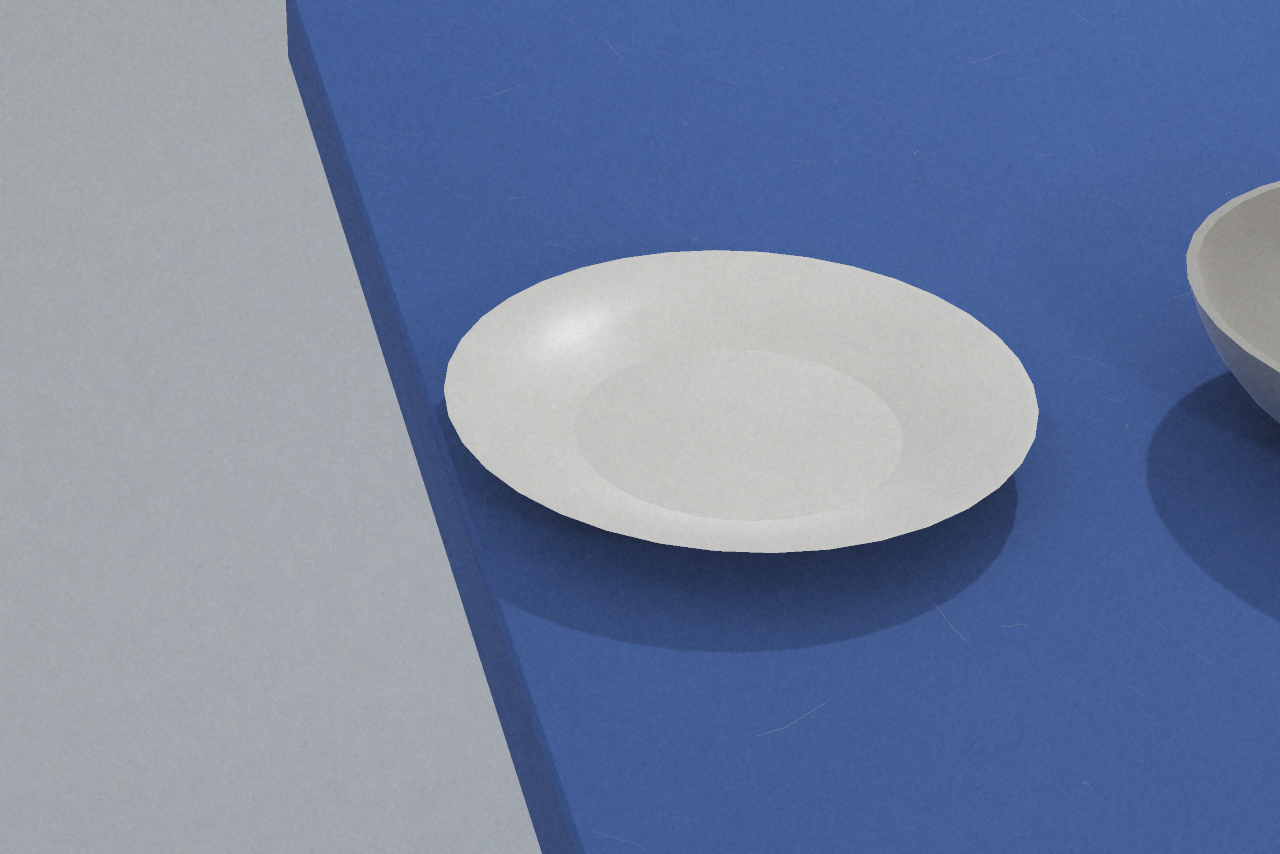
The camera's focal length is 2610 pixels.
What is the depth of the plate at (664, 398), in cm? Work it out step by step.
Actual size ~ 15.3 cm
Edge pixels: (444, 390), (1038, 412)
Apparent size = sqrt((1038 - 444)**2 + (412 - 390)**2) = 594 px
Distance = focal length * actual size / apparent size = 2610 * 15.3 / 594 = 67.2 cm
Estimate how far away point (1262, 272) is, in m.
0.728
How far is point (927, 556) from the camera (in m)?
0.645
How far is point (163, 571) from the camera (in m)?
1.731
